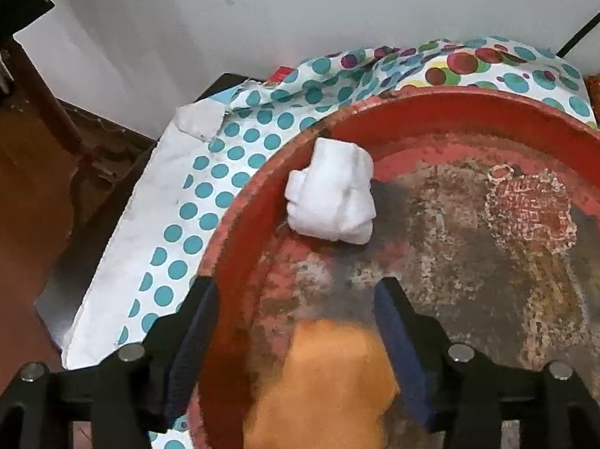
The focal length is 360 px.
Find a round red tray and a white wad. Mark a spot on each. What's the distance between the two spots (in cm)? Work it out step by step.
Round red tray: pixel (521, 113), depth ≈ 22.2 cm
White wad: pixel (333, 199), depth ≈ 18.1 cm
Difference in the image plane ≈ 16.2 cm
Depth difference = 22.2 − 18.1 = 4.1 cm
Straight-line distance = √(difference in the image plane² + depth difference²) = √(16.2² + 4.1²) = 16.7 cm
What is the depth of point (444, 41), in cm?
32.2
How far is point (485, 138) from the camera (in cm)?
24.5
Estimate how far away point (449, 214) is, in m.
0.216
